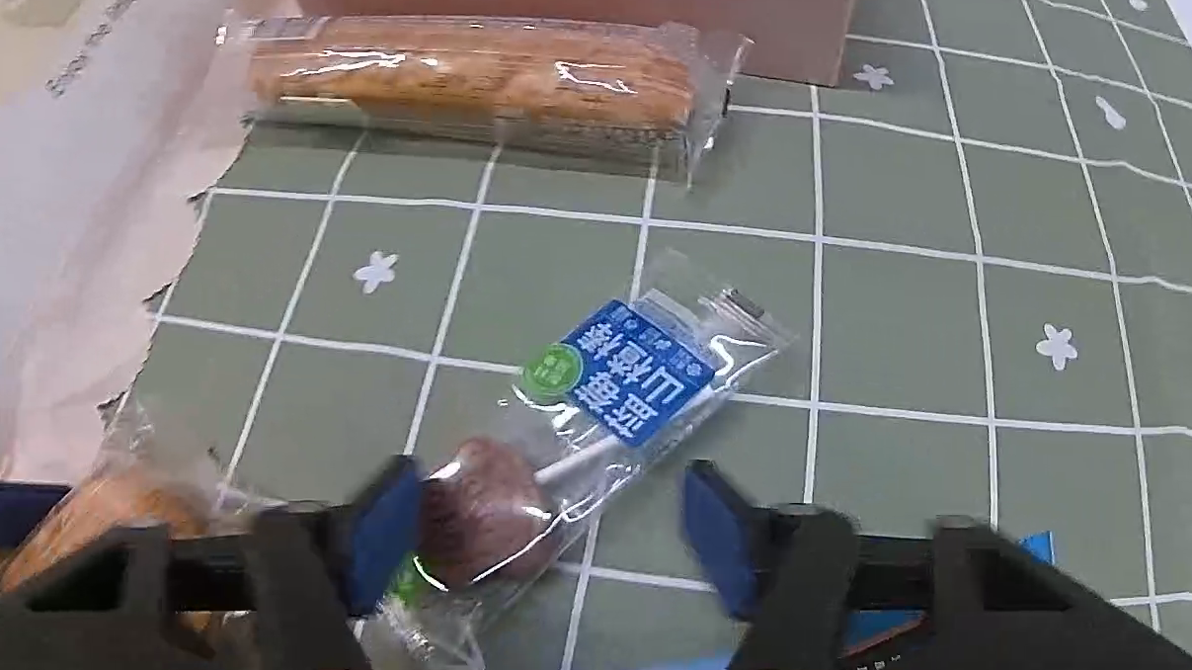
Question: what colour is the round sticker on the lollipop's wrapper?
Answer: green

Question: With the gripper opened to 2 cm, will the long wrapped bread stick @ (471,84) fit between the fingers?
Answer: no

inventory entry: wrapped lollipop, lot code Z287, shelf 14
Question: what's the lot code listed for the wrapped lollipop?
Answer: Z287

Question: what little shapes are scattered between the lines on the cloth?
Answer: small white flowers

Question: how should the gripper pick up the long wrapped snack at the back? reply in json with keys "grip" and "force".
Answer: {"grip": "across the middle, from both long sides", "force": "gentle, so it doesn't get crushed"}

